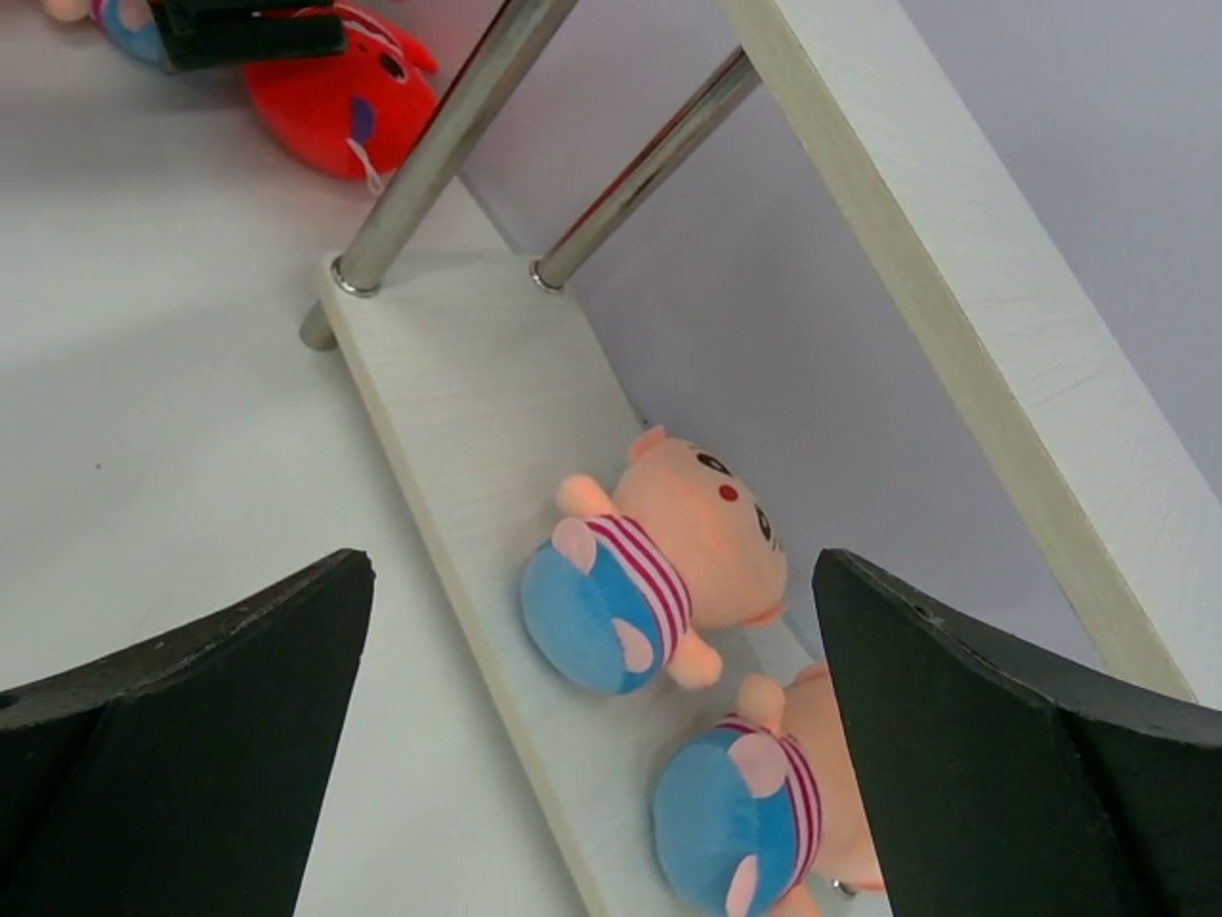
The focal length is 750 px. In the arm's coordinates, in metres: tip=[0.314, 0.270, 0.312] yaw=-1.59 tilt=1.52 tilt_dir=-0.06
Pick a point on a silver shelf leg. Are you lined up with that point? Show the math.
Silver shelf leg: at (503, 58)
Where the gripper would land, going straight down: (192, 812)
Error right in the picture ≈ -0.017 m, after correcting for the viewing angle (in raw pixels, the point is right of the landing spot)
Error up in the picture ≈ 0.270 m
Picture right, in the arm's axes = (cos(yaw), sin(yaw)) = (cos(-1.59), sin(-1.59)) = (-0.019, -1.000)
Picture up, in the arm's axes = (-sin(yaw), cos(yaw)) = (1.000, -0.019)
Move = error right × picture right + error up × picture up = -0.017 × (-0.019, -1.000) + 0.270 × (1.000, -0.019) = (0.270, 0.012) m
Target = tip + move = (0.314, 0.270) + (0.270, 0.012) = (0.584, 0.282) m
Distance to move = √(0.270² + 0.012²) = 0.270 m
Lined up (within 0.02 m)? 0.270 ≥ 0.02, so no
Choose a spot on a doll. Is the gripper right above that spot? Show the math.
Doll: at (669, 558)
Where the gripper would land, going straight down: (192, 812)
Error right in the picture ≈ 0.169 m
Error up in the picture ≈ 0.128 m
Picture right, in the arm's axes = (cos(yaw), sin(yaw)) = (cos(-1.59), sin(-1.59)) = (-0.019, -1.000)
Picture up, in the arm's axes = (-sin(yaw), cos(yaw)) = (1.000, -0.019)
Move = error right × picture right + error up × picture up = 0.169 × (-0.019, -1.000) + 0.128 × (1.000, -0.019) = (0.125, -0.171) m
Target = tip + move = (0.314, 0.270) + (0.125, -0.171) = (0.439, 0.099) m
Distance to move = √(0.125² + (-0.171)²) = 0.212 m
Lined up (within 0.02 m)? 0.212 ≥ 0.02, so no
